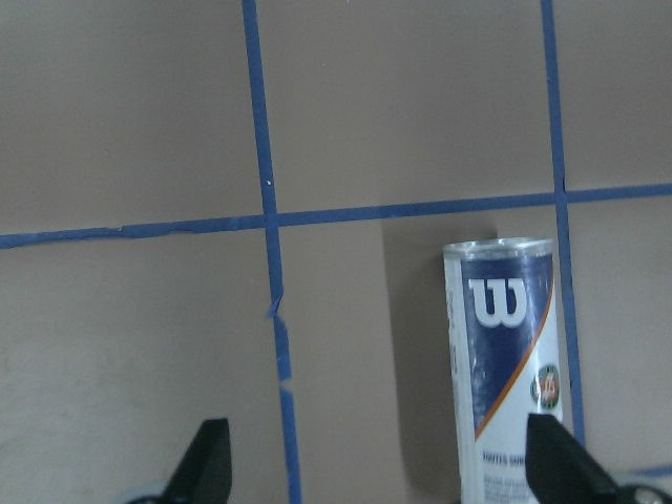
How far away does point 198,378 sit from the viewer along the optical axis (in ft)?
1.198

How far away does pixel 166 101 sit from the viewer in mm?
359

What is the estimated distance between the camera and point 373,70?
1.243 feet

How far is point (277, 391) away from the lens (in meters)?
0.373

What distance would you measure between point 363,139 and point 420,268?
111 mm

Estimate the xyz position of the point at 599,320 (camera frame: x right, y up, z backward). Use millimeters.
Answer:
(217, -61, -409)

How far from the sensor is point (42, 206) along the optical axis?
13.72 inches

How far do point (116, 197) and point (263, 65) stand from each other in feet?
0.483

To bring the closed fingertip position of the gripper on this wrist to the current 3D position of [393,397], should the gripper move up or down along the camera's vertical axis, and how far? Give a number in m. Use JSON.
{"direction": "down", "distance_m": 0.058}

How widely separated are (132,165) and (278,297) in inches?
5.72

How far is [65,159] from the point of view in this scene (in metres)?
0.350

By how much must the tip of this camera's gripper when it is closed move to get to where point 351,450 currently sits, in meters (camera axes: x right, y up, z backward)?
(-0.004, -0.099, -0.222)

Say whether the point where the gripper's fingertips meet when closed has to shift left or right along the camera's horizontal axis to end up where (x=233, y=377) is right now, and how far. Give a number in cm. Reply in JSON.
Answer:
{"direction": "left", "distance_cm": 9.3}

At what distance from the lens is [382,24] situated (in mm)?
379

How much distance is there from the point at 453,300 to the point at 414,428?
118 millimetres

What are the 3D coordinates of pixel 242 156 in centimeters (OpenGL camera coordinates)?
(-7.6, 7.0, -36.7)

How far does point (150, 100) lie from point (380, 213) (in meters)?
0.192

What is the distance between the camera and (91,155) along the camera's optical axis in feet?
1.156

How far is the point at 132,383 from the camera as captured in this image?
359 mm

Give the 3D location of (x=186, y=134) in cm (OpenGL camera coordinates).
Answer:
(-11.6, 8.5, -36.1)

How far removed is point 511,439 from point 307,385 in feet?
0.498

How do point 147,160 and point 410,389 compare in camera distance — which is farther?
point 410,389

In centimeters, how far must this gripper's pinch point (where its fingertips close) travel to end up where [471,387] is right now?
20.0

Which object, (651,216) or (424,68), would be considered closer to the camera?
(424,68)

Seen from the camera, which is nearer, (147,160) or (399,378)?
(147,160)
